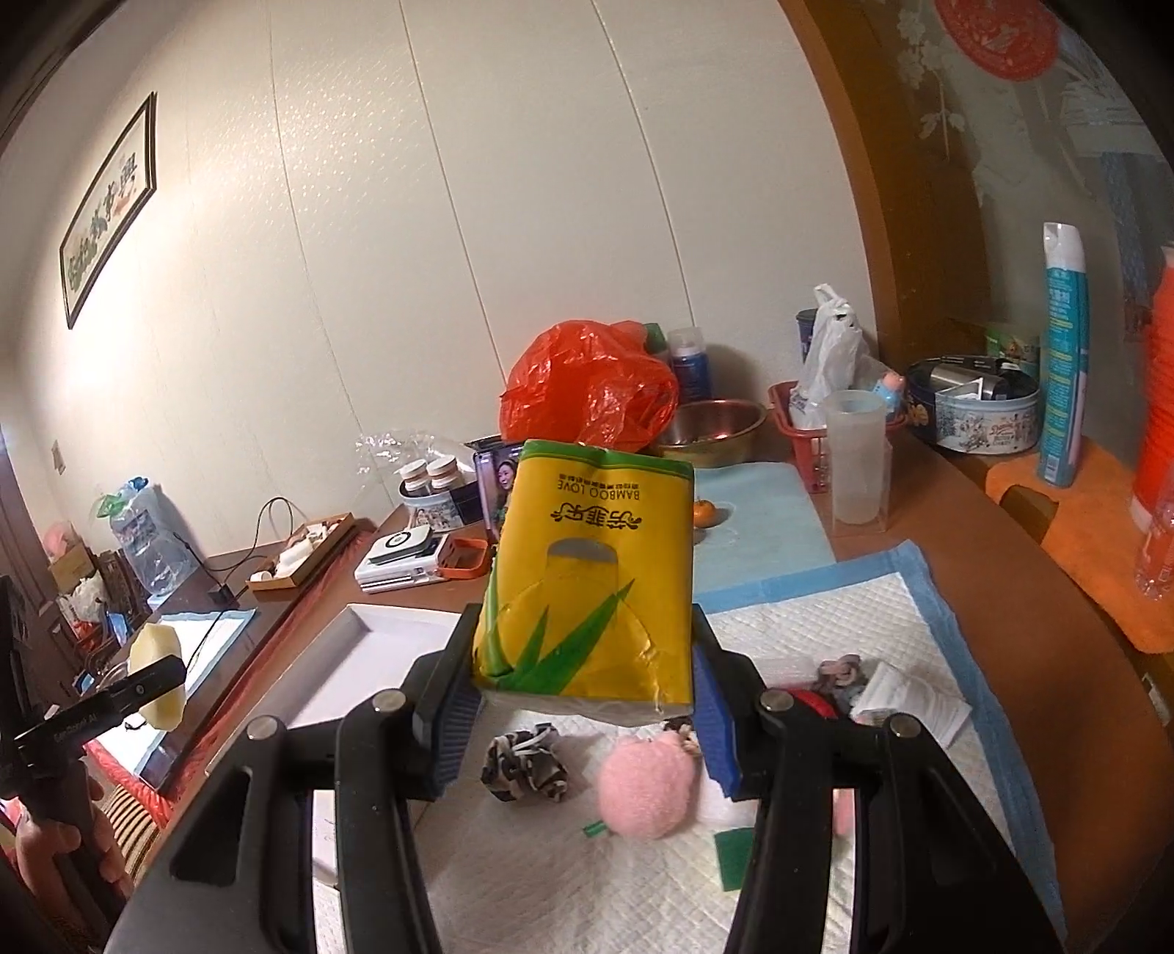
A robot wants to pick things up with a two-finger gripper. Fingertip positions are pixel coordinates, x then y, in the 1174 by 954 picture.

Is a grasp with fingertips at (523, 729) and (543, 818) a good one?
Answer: Yes

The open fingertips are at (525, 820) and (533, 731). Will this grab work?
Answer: Yes

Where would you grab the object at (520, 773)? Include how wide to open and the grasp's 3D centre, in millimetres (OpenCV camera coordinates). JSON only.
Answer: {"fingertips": [[490, 808], [570, 732]], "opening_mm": 89, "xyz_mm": [-38, 206, 293]}

